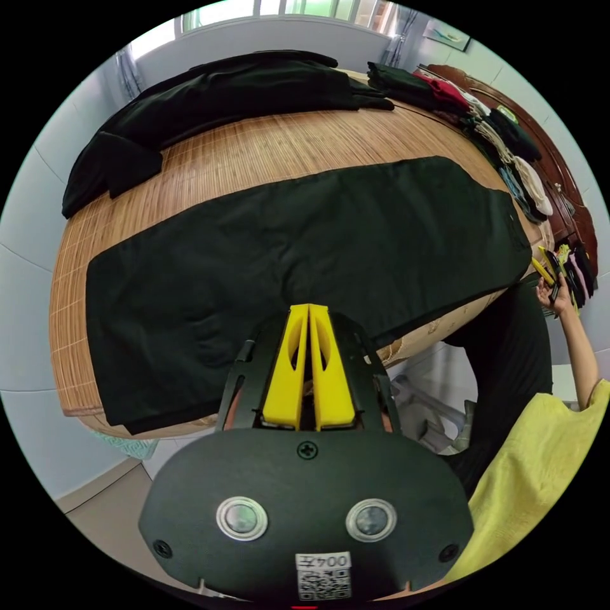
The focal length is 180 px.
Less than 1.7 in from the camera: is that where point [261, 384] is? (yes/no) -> No
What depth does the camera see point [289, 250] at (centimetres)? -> That's 18.5 cm.
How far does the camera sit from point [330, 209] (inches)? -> The camera is 7.8 in from point [330, 209].
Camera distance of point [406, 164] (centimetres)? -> It's roughly 23.9 cm from the lens.
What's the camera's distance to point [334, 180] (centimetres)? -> Looks like 21.3 cm.
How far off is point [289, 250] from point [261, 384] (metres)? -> Roughly 0.148 m.
